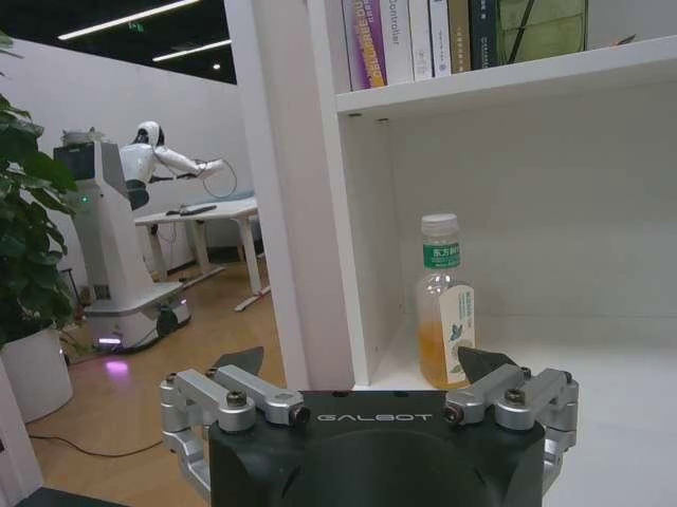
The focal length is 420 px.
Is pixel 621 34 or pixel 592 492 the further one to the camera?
pixel 621 34

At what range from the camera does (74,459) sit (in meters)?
1.644

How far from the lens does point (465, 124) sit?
0.622 metres

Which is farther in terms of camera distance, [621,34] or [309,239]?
[309,239]

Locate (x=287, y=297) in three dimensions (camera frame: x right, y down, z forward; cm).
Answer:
(-10.3, 7.4, 81.2)

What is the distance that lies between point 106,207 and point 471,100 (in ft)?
8.012

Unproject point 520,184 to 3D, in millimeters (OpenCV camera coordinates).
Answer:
(270, -113, 620)

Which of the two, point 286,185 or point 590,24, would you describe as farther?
point 286,185

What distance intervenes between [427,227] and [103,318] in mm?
2618

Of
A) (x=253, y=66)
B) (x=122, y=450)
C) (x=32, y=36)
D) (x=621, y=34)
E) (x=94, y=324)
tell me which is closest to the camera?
(x=621, y=34)

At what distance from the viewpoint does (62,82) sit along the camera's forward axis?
350.1 cm

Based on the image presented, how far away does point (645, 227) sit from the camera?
1.908 ft

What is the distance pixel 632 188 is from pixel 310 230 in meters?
0.500

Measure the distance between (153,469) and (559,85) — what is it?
173.0 cm

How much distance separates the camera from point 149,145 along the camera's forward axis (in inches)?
110.25

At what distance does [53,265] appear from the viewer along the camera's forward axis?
191.9 cm

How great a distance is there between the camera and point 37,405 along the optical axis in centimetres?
196.0

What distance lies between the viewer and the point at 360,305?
0.496 m

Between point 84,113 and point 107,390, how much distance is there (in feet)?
8.705

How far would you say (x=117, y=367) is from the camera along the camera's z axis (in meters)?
2.421

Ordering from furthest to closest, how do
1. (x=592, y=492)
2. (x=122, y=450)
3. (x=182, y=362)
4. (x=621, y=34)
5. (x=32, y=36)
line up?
(x=32, y=36)
(x=182, y=362)
(x=122, y=450)
(x=621, y=34)
(x=592, y=492)

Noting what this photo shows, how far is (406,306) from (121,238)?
2280 millimetres

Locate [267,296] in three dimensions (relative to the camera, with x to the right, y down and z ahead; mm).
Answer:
(-580, 292, 3306)
